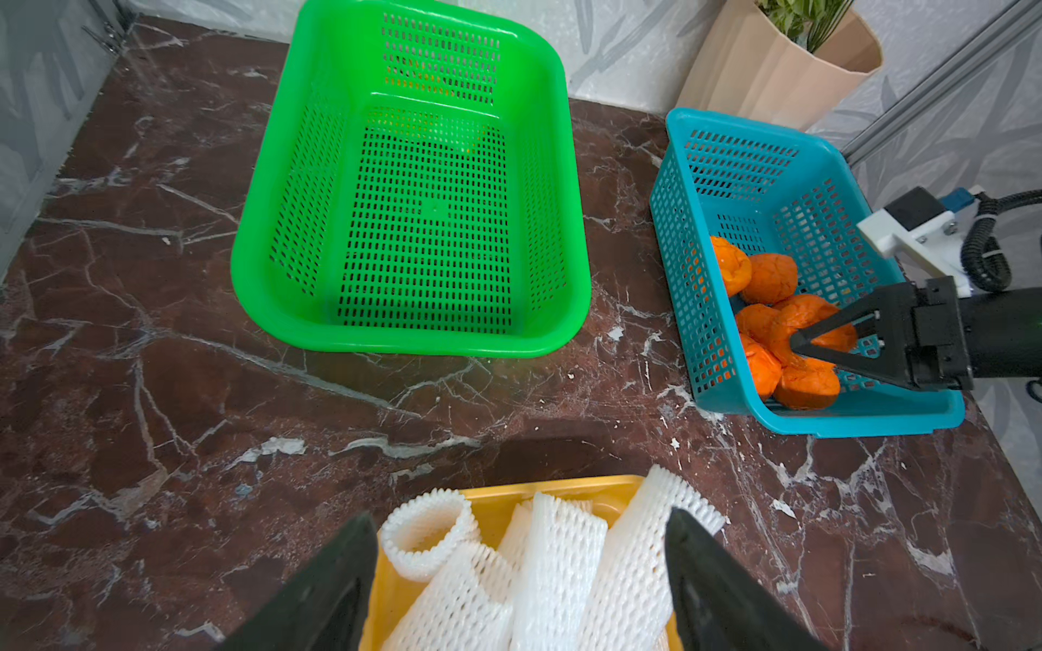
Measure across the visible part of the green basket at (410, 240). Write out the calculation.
Actual size ≈ 26.2 cm
Edges: (255, 171), (577, 182)
Size in the image = √((577 - 255)² + (182 - 171)²) = 322 px
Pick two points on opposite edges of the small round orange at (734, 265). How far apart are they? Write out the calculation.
Actual size ≈ 5.9 cm
Edges: (727, 240), (742, 289)
Size in the image = √((742 - 727)² + (289 - 240)²) = 51 px
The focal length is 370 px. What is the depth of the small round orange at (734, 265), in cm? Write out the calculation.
Depth = focal length · actual size / size in the image = 370 · 5.9 / 51 = 42.8 cm
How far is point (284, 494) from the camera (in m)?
0.28
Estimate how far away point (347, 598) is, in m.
0.08
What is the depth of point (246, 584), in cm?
25.8
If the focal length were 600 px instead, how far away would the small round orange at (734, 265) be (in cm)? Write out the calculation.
Depth = focal length · actual size / size in the image = 600 · 5.9 / 51 = 69.4 cm
